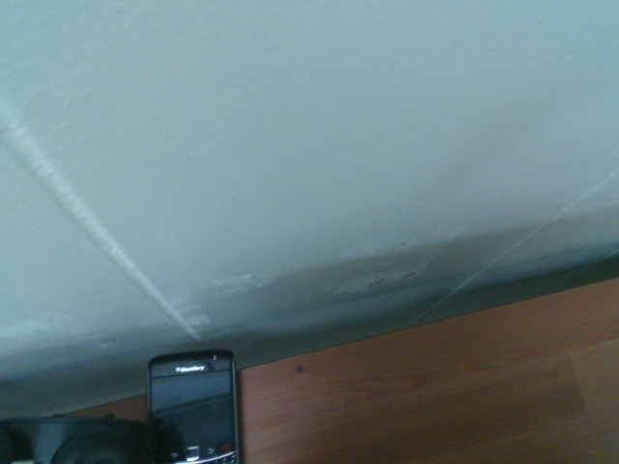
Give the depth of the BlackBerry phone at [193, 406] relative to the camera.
Roughly 0.395 m
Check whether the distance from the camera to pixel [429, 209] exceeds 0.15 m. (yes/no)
Yes
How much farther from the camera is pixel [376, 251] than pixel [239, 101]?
Roughly 0.172 m
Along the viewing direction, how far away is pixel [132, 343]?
Roughly 0.397 m
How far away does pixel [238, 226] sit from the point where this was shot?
Roughly 0.259 m
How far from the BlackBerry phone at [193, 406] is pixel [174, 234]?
Roughly 0.189 m
